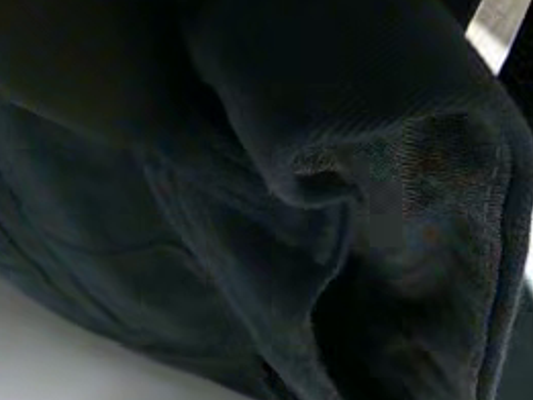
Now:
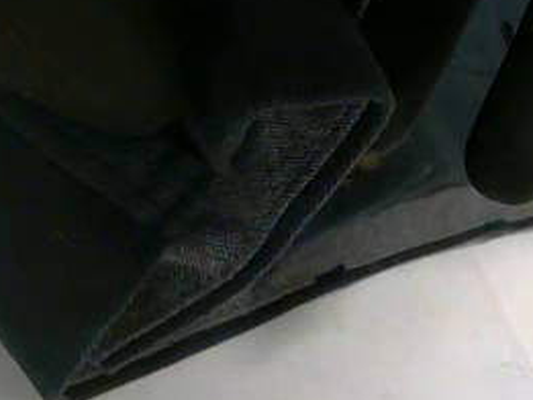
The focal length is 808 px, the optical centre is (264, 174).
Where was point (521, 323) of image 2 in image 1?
out of view
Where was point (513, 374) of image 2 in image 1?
out of view
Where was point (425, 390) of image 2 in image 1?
out of view
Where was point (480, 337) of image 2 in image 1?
out of view
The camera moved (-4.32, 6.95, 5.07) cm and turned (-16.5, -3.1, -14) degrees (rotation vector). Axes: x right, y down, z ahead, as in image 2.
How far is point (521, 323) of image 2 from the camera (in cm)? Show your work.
In image 1: out of view, so can't triangulate
Depth by eye ≈ 23.1 cm
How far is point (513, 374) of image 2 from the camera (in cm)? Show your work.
In image 1: out of view, so can't triangulate
Depth by eye ≈ 22.1 cm
